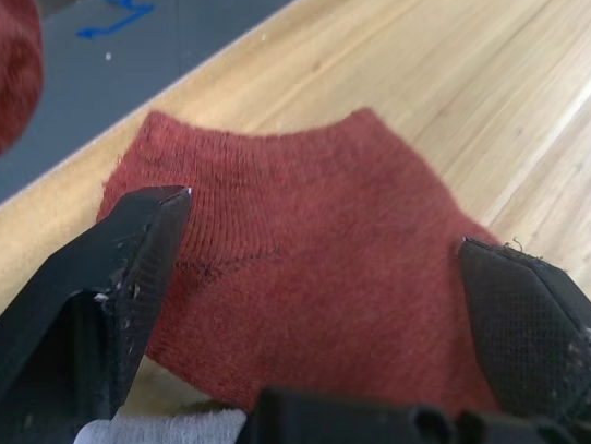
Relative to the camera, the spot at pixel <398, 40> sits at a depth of 7.4 inches.
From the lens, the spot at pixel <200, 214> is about 4.5 inches away.
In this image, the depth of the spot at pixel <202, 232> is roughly 4.4 inches.
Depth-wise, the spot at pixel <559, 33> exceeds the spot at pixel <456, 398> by 3.8 inches.
